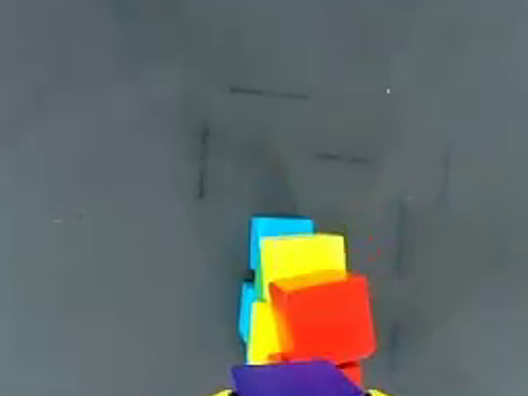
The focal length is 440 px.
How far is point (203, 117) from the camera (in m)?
0.247
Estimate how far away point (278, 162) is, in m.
0.261
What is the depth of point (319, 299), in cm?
15.1
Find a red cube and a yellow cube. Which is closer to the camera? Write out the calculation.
Red cube: at (324, 316), depth ≈ 15.1 cm
Yellow cube: at (286, 253), depth ≈ 17.7 cm
Compare the depths: 15.1 < 17.7
Closer: red cube
